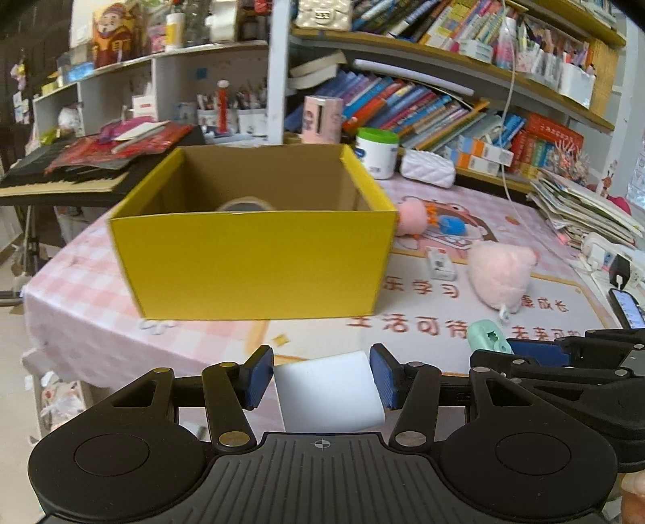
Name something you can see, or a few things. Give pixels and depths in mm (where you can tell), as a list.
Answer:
- keyboard (61,177)
- green clip (486,335): 185 mm
- yellow cardboard box (254,262): 242 mm
- white foam block (327,393): 130 mm
- phone (627,308)

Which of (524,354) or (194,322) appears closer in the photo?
(524,354)

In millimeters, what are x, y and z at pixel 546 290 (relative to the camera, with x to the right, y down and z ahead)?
(343, 19, 374)

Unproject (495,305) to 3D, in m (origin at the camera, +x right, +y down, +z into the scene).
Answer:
(0.201, 0.032, 0.313)

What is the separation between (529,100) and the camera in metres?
0.65

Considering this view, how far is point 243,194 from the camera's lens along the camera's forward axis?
1.363ft

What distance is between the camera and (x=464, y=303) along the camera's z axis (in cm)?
33.5

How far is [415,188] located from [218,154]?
41.8cm

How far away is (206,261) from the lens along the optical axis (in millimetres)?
235

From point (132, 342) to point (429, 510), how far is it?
30.0 cm

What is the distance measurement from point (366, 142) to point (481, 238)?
0.31m

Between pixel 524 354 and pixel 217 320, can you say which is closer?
pixel 524 354

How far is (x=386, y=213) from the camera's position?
0.751 ft

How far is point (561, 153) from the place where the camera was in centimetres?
58.8

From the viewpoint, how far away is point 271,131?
0.67 m

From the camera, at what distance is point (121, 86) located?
84.0 cm

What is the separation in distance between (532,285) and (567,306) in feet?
0.23

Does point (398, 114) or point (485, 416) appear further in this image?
point (398, 114)
